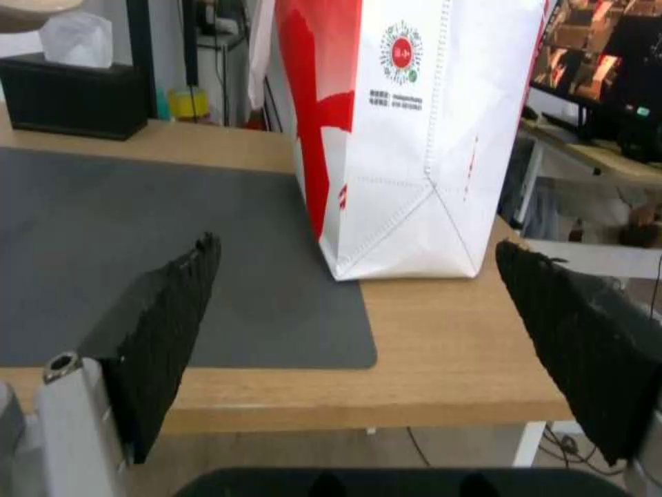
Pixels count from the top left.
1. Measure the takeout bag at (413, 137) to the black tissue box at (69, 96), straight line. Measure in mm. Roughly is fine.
656
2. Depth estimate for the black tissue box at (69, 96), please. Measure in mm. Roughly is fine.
622
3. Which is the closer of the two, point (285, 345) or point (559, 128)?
point (285, 345)
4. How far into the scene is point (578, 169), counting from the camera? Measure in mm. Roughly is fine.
1181
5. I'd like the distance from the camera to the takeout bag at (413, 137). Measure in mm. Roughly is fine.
371
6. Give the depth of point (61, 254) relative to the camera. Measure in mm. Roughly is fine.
384
